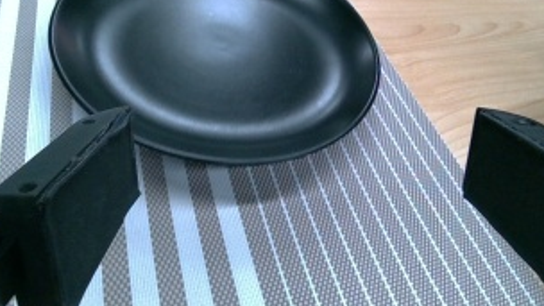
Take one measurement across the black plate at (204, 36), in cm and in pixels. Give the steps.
Actual size ≈ 19.9 cm
Edge pixels: (50, 25), (376, 79)
Size in the image = √((376 − 50)² + (79 − 25)²) = 330 px
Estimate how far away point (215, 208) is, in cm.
20.0
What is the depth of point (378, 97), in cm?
27.8
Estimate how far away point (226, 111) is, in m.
0.23
